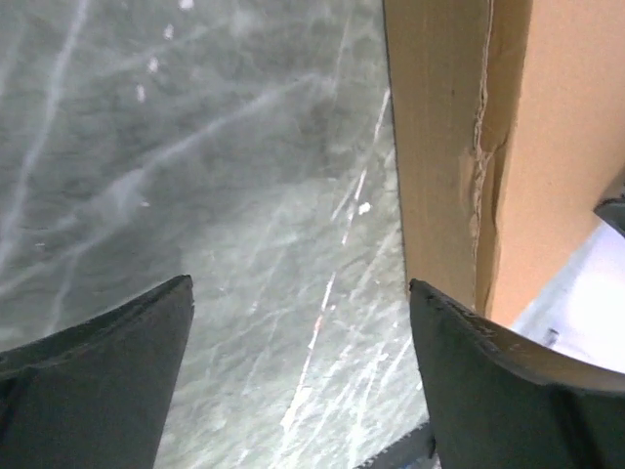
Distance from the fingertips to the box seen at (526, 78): one hundred six millimetres.
